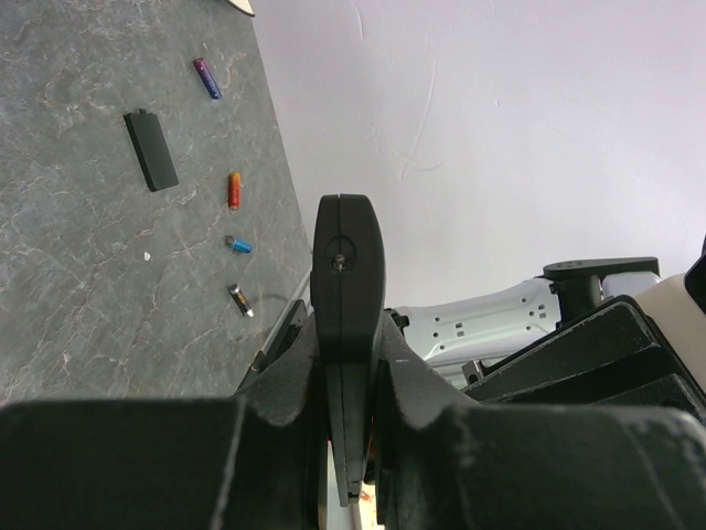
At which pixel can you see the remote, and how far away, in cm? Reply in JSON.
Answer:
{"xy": [346, 276], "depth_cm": 7.8}

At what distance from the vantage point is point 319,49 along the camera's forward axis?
2.315ft

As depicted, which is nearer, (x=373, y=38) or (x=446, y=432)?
(x=446, y=432)

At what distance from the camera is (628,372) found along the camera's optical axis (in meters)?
0.167

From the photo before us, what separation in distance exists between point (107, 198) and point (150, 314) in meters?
0.081

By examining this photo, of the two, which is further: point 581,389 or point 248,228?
point 248,228

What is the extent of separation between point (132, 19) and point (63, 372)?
0.913ft

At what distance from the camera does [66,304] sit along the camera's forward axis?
0.226 m

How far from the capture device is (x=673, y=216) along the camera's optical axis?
0.784 metres

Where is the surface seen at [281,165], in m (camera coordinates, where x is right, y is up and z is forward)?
(-0.126, 0.162, 0.695)

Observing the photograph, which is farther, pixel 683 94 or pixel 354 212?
pixel 683 94

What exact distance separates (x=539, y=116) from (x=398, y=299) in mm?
413

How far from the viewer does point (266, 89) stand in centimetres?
68.5

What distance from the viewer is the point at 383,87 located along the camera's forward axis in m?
0.724

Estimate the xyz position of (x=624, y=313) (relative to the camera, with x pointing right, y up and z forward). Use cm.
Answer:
(10.8, -1.9, 17.4)

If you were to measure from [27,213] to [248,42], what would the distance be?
520mm

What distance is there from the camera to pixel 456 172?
769 millimetres

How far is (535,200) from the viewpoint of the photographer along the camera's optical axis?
0.782 m
